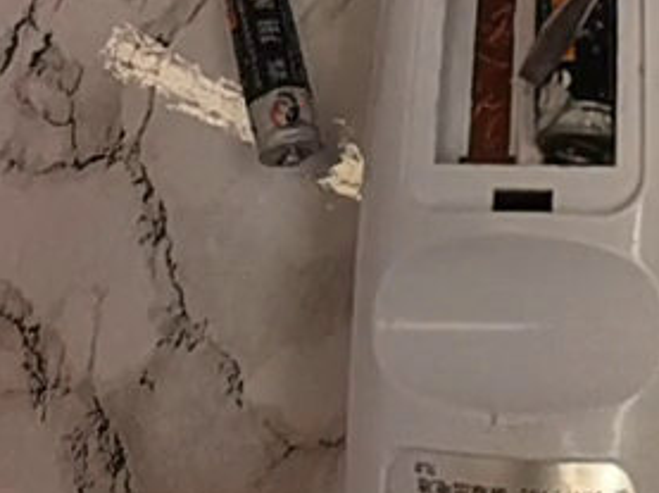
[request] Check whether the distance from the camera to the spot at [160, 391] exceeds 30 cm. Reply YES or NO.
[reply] NO
